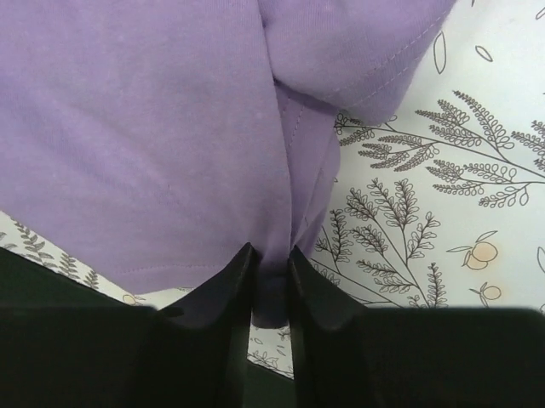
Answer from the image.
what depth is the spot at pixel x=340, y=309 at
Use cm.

7.7 cm or so.

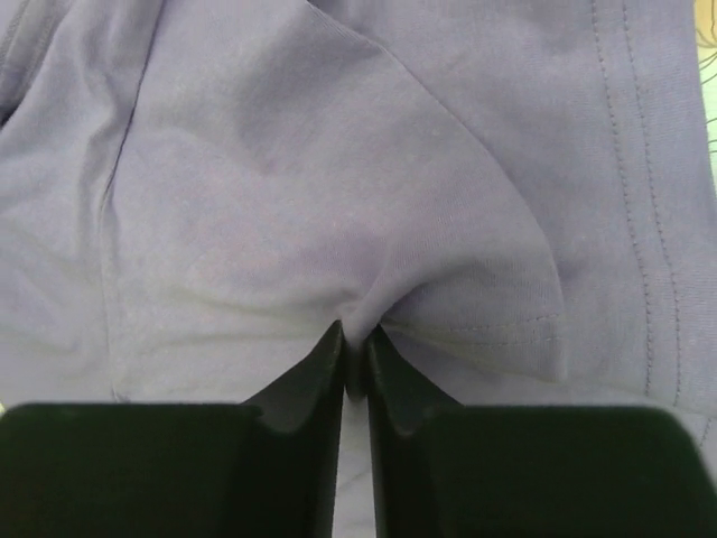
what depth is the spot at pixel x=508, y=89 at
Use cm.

12.0 cm or so.

